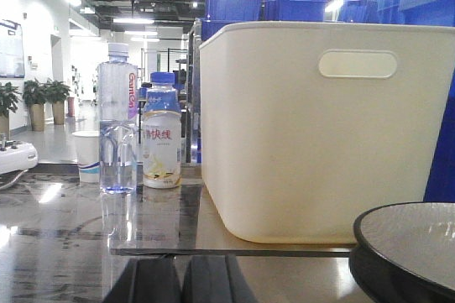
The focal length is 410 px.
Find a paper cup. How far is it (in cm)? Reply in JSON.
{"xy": [86, 138], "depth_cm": 67.6}
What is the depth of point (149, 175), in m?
0.670
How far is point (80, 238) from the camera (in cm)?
45.7
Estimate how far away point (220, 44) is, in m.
0.451
